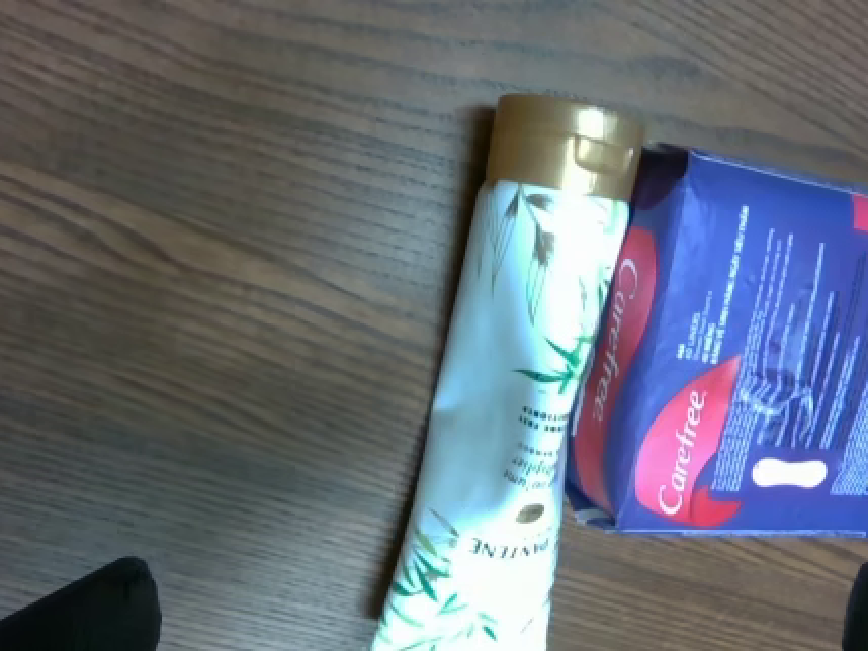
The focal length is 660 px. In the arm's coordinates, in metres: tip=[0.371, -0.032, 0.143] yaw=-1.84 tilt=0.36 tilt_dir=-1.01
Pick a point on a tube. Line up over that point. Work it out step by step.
Tube: pixel (521, 466)
Where the gripper would land: (386, 381)
Gap right in the image ≈ 0.038 m
Gap up in the image ≈ -0.020 m
Image right, in the arm's axes = (cos(yaw), sin(yaw)) = (cos(-1.84), sin(-1.84)) = (-0.266, -0.964)
Image up, in the arm's axes = (-sin(yaw), cos(yaw)) = (0.964, -0.266)
Move = gap right × image right + gap up × image up = 0.038 × (-0.266, -0.964) + (-0.020) × (0.964, -0.266) = (-0.029, -0.031) m
Goal = tip + move = (0.371, -0.032) + (-0.029, -0.031) = (0.342, -0.063) m
Length of the move = √((-0.029)² + (-0.031)²) = 0.042 m
Lined up before moving (within 0.02 m)? 0.042 ≥ 0.02, so no
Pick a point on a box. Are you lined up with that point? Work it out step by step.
Box: pixel (763, 352)
Where the gripper would land: (386, 381)
Gap right in the image ≈ 0.112 m
Gap up in the image ≈ 0.018 m
Image right, in the arm's axes = (cos(yaw), sin(yaw)) = (cos(-1.84), sin(-1.84)) = (-0.266, -0.964)
Image up, in the arm's axes = (-sin(yaw), cos(yaw)) = (0.964, -0.266)
Move = gap right × image right + gap up × image up = 0.112 × (-0.266, -0.964) + 0.018 × (0.964, -0.266) = (-0.012, -0.113) m
Goal = tip + move = (0.371, -0.032) + (-0.012, -0.113) = (0.359, -0.145) m
Length of the move = √((-0.012)² + (-0.113)²) = 0.114 m
Lined up (within 0.02 m)? 0.114 ≥ 0.02, so no
